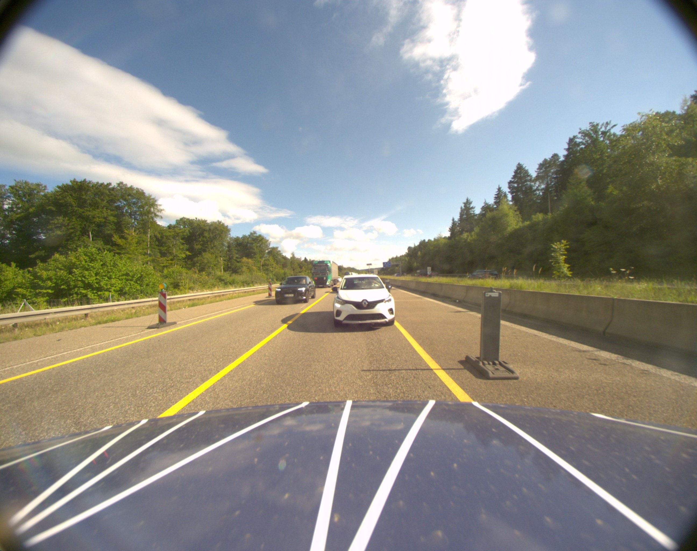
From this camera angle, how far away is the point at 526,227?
4183 centimetres

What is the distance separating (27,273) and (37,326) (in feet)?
55.8

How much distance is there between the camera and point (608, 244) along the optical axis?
2659cm

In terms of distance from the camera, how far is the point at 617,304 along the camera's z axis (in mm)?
5279

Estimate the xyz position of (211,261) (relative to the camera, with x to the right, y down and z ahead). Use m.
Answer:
(-43.06, -5.35, 76.21)

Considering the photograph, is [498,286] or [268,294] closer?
[498,286]

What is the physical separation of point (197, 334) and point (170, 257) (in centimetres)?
7060

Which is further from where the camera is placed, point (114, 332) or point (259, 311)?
point (259, 311)

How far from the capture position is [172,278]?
27.1 meters

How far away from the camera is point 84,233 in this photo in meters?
51.1

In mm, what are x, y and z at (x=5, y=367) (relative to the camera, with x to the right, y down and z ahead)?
(-7238, 1867, 5147)

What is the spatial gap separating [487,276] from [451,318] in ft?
14.7

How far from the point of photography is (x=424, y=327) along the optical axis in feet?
24.1

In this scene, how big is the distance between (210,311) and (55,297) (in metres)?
12.2

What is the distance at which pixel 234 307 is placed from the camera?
14.5 meters

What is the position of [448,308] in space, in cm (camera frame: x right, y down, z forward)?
(439, 136, 1090)

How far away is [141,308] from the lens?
38.3ft

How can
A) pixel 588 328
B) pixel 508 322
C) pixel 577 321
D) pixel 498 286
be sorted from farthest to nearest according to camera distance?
1. pixel 498 286
2. pixel 508 322
3. pixel 577 321
4. pixel 588 328

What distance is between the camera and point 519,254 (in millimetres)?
42084

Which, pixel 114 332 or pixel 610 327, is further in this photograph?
pixel 114 332

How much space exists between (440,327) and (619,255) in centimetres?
3040

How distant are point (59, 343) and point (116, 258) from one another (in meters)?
15.3

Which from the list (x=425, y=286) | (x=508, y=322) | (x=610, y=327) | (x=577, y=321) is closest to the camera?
(x=610, y=327)
